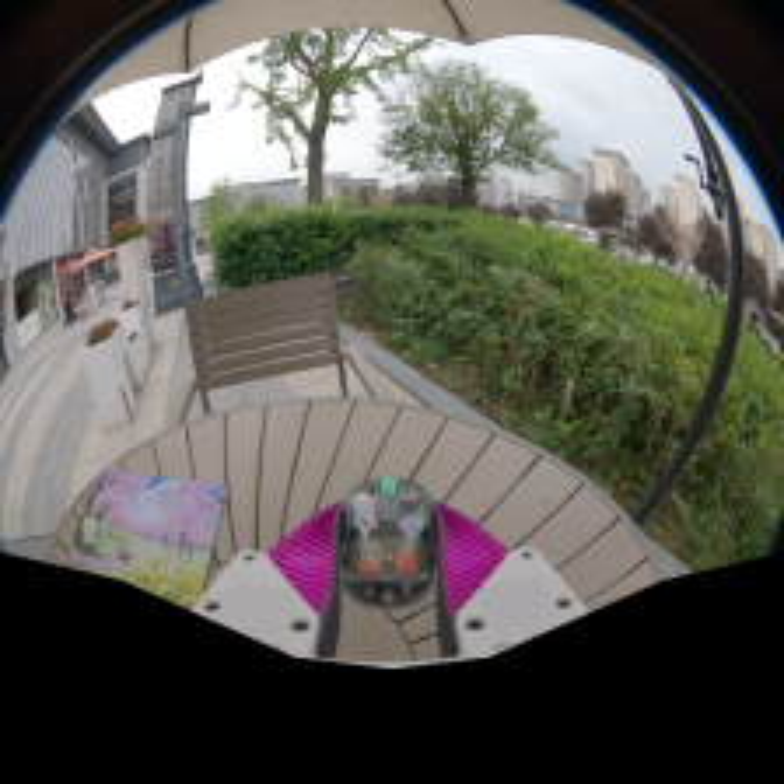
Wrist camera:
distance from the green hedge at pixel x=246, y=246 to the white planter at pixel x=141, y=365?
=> I get 163.7 centimeters.
